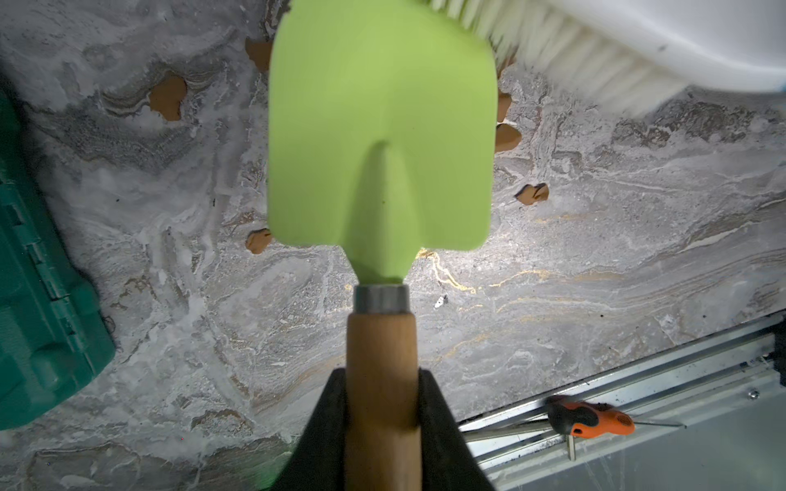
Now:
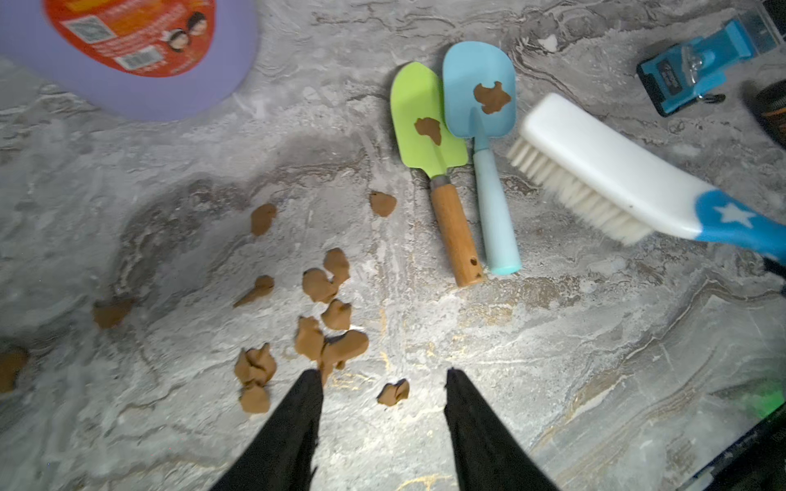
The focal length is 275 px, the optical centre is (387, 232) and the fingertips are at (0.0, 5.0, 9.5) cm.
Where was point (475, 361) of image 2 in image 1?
[615, 179]
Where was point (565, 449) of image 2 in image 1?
[668, 273]
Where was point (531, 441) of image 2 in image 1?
[641, 260]
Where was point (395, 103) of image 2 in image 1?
out of view
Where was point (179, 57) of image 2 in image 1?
out of view
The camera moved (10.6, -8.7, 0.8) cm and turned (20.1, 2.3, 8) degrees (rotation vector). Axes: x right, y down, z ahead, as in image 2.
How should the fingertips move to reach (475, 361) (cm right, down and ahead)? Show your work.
Match in image 1: (615, 179)
Lens distortion: small
Without the rotation = (615, 179) rotated by (-20.1, -2.3, -8) degrees = (589, 247)
Disparity in x = 589 − 475 = 114 px
Pixels from centre = 589 − 387 = 202 px
Depth = (focal length × move right − pixels from centre × move ahead) ÷ disparity = (275 × 10.6 − 202 × 0.8) ÷ 114 = (2915 − 161.6) ÷ 114 = 2753.4 ÷ 114 = 24.2 cm
Right of the camera ≈ 7.8 cm
Down from the camera ≈ 10.6 cm
Offset = (right, down, depth) − fingertips = (7.8, 10.6, 24.2) − (0.0, 5.0, 9.5) = (7.8, 5.6, 14.7) cm
Would closing now pinch that exact spot? no
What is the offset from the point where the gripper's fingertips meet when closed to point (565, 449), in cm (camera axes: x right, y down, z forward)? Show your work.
Match in image 1: (668, 273)
Lens distortion: small
Without the rotation = (668, 273) rotated by (-20.1, -2.3, -8) degrees = (681, 334)
Disparity in x = 681 − 565 = 116 px
Pixels from centre = 681 − 387 = 294 px
Depth = (focal length × move right − pixels from centre × move ahead) ÷ disparity = (275 × 10.6 − 294 × 0.8) ÷ 116 = (2915 − 235.2) ÷ 116 = 2679.8 ÷ 116 = 23.1 cm
Right of the camera ≈ 15.1 cm
Down from the camera ≈ 17.1 cm
Offset = (right, down, depth) − fingertips = (15.1, 17.1, 23.1) − (0.0, 5.0, 9.5) = (15.1, 12.1, 13.6) cm
Would closing now pinch that exact spot? no
